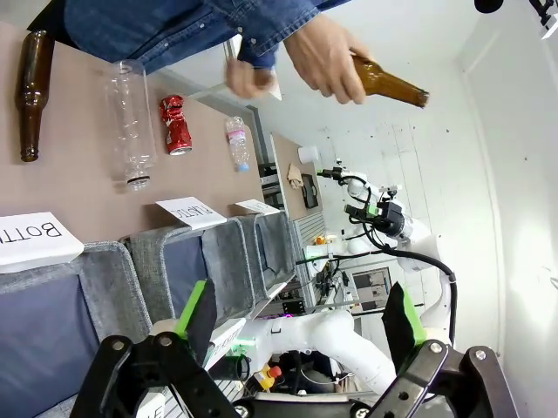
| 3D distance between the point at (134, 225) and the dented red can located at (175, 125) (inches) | 9.7 |
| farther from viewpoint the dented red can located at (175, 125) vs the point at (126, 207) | dented red can located at (175, 125) |
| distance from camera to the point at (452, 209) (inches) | 105.6 |
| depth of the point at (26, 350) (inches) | 11.0 |
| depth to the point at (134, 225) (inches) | 20.9 |
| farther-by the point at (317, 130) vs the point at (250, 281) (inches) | 93.1 |
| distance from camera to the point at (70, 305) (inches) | 14.3 |
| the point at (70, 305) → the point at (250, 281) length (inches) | 16.6 |
